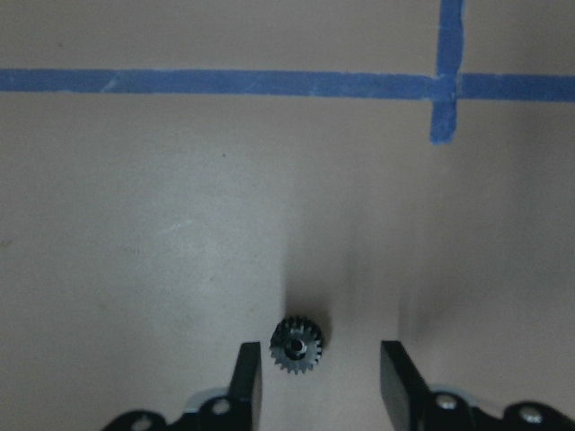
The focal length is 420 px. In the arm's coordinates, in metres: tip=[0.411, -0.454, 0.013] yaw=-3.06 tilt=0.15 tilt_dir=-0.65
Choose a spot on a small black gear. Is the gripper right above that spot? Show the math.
Small black gear: at (296, 343)
Going straight down, the gripper lands at: (321, 358)
Offset right in the picture ~ -0.011 m
Offset up in the picture ~ 0.006 m
Picture right, in the arm's axes = (cos(yaw), sin(yaw)) = (cos(-3.06), sin(-3.06)) = (-0.997, -0.082)
Picture up, in the arm's axes = (-sin(yaw), cos(yaw)) = (0.082, -0.997)
Move = offset right * picture right + offset up * picture up = -0.011 * (-0.997, -0.082) + 0.006 * (0.082, -0.997) = (0.011, -0.005) m
Goal = tip + move = (0.411, -0.454) + (0.011, -0.005) = (0.422, -0.459) m
Length of the move = sqrt(0.011**2 + (-0.005)**2) = 0.012 m
Lined up (within 0.02 m)? 0.012 < 0.02, so yes
